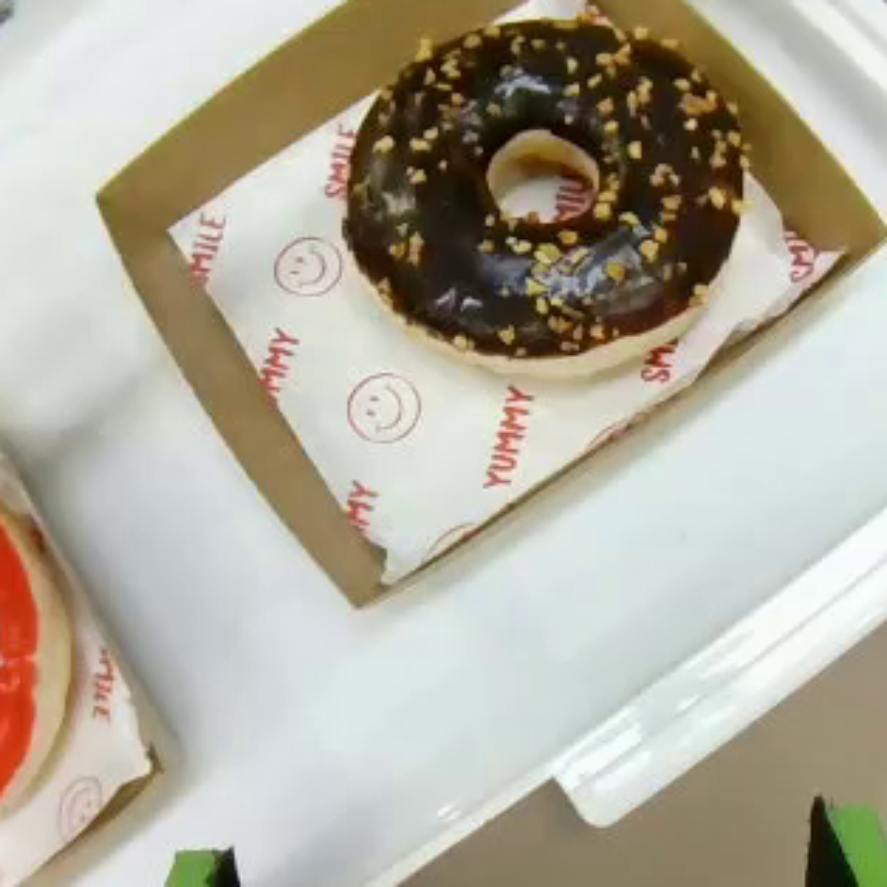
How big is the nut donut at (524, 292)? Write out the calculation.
Actual span ≈ 8.9 cm
Edges: (348, 197), (741, 197)
Span in the image = 741 − 348 = 393 px
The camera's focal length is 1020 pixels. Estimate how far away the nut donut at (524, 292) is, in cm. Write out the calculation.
Distance = focal length × actual span / span in the image = 1020 × 8.9 / 393 = 23.1 cm
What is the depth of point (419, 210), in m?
0.216
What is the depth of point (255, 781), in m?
0.244
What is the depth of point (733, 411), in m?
0.232
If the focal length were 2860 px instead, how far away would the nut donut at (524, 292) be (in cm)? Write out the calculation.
Distance = focal length × actual span / span in the image = 2860 × 8.9 / 393 = 64.8 cm
